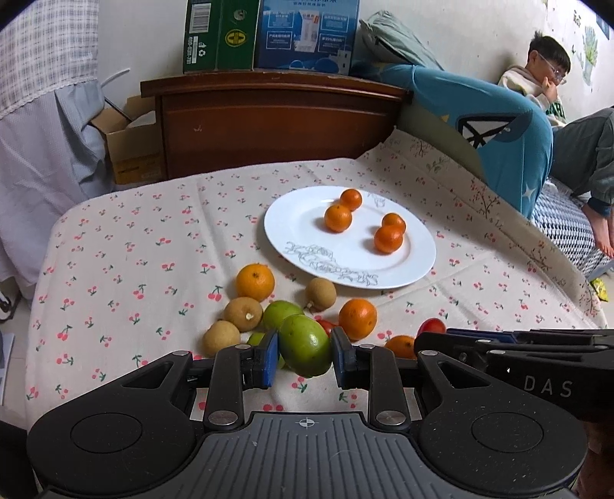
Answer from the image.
Q1. Compute the depth of the spot at pixel (469, 299) in camera coordinates.
A1. 10.8 inches

Q2. The spot at pixel (131, 337) — depth?
A2. 7.9 inches

Q3. closest to cam between the spot at pixel (292, 409) and the spot at pixel (69, 192)?
A3. The spot at pixel (292, 409)

Q4. Depth estimate for the spot at pixel (111, 57), please.
A4. 20.1 inches

Q5. Measure the straight-line distance from the spot at pixel (131, 337) to the spot at pixel (69, 192).
A5. 18.1 inches

